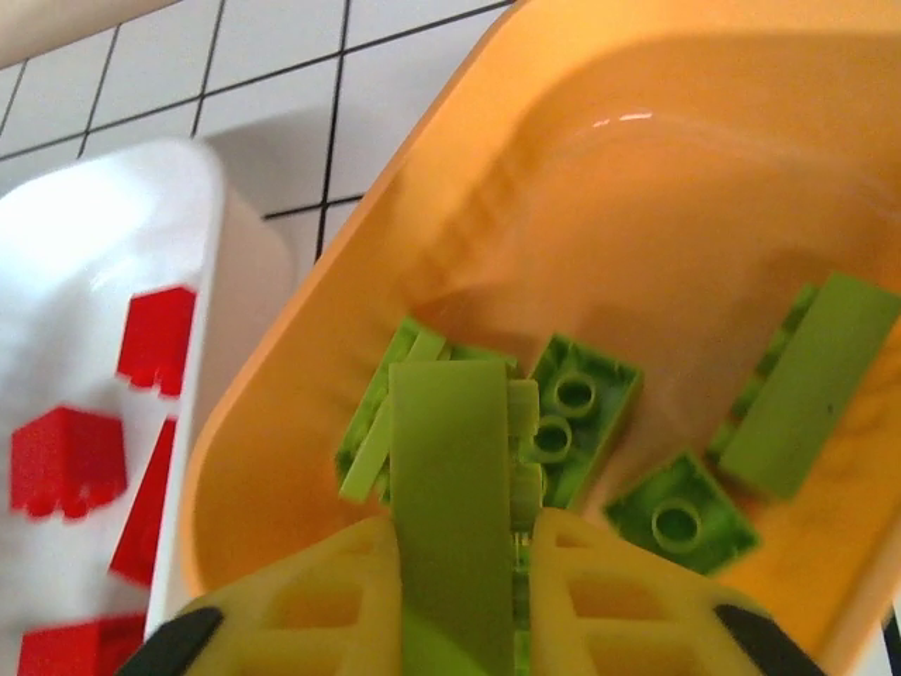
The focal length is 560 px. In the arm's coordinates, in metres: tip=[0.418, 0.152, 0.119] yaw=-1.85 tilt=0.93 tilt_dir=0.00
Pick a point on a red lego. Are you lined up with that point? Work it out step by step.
Red lego: pixel (158, 324)
Going straight down, the gripper lands at: (462, 549)
Error right in the image: about -0.161 m
Error up in the image: about 0.100 m
Image right, in the arm's axes = (cos(yaw), sin(yaw)) = (cos(-1.85), sin(-1.85)) = (-0.276, -0.961)
Image up, in the arm's axes = (-sin(yaw), cos(yaw)) = (0.961, -0.276)
Move = error right * image right + error up * image up = -0.161 * (-0.276, -0.961) + 0.100 * (0.961, -0.276) = (0.141, 0.127) m
Goal = tip + move = (0.418, 0.152) + (0.141, 0.127) = (0.559, 0.279) m
Distance to move = sqrt(0.141^2 + 0.127^2) = 0.190 m
Lined up (within 0.02 m)? 0.190 >= 0.02, so no
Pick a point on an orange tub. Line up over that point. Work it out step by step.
Orange tub: pixel (629, 179)
Going straight down, the gripper lands at: (462, 549)
Error right in the image: about 0.039 m
Error up in the image: about 0.140 m
Image right, in the arm's axes = (cos(yaw), sin(yaw)) = (cos(-1.85), sin(-1.85)) = (-0.276, -0.961)
Image up, in the arm's axes = (-sin(yaw), cos(yaw)) = (0.961, -0.276)
Move = error right * image right + error up * image up = 0.039 * (-0.276, -0.961) + 0.140 * (0.961, -0.276) = (0.124, -0.076) m
Goal = tip + move = (0.418, 0.152) + (0.124, -0.076) = (0.542, 0.076) m
Distance to move = sqrt(0.124^2 + (-0.076)^2) = 0.145 m
Lined up before the move (within 0.02 m)? 0.145 >= 0.02, so no
